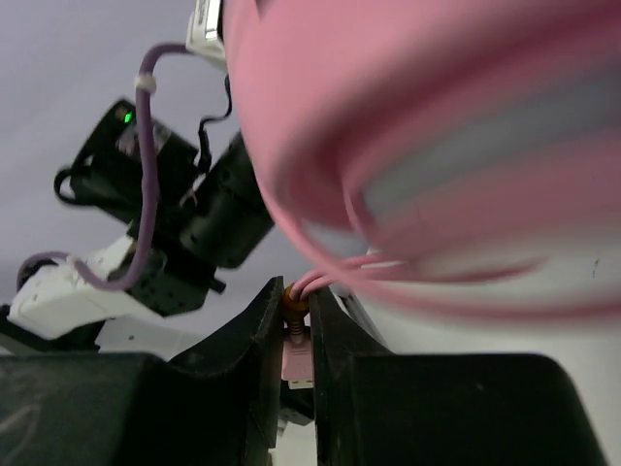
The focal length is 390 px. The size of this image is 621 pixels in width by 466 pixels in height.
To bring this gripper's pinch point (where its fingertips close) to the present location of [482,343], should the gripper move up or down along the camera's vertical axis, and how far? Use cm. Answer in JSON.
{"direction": "down", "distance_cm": 7.4}

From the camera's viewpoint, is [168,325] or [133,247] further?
[168,325]

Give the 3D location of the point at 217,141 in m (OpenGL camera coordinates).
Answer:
(-0.169, 0.169, -0.686)

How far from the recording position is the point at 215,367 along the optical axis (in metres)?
0.067

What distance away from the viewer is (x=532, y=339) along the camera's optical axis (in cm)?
28.3

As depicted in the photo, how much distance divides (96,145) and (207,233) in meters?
0.081

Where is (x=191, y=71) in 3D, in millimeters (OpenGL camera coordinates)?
(-208, 283, -655)

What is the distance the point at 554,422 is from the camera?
30 mm

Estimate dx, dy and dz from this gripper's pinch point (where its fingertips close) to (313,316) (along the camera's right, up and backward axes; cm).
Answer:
(0.6, -0.2, 4.7)

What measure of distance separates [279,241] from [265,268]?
62mm

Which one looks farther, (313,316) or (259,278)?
(259,278)

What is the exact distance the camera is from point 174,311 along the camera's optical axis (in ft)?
1.034

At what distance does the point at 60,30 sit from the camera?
557mm

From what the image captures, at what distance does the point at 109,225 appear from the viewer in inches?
24.10

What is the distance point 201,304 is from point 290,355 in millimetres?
186

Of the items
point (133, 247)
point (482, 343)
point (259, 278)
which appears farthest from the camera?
point (259, 278)

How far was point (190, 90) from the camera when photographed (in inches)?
26.03

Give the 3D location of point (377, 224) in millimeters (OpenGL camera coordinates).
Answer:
(20, 3, -119)

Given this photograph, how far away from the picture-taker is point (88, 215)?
0.610 m

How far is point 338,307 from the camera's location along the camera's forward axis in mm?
108

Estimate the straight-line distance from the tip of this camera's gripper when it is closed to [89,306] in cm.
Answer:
29.3

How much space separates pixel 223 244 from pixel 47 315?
0.837ft

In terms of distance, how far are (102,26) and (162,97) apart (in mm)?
129

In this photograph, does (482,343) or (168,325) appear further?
(168,325)

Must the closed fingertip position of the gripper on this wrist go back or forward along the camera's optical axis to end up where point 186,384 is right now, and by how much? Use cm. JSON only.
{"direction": "back", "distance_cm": 10.7}

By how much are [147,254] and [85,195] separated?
53 mm

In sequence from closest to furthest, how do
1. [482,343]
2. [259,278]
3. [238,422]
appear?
[238,422] → [482,343] → [259,278]
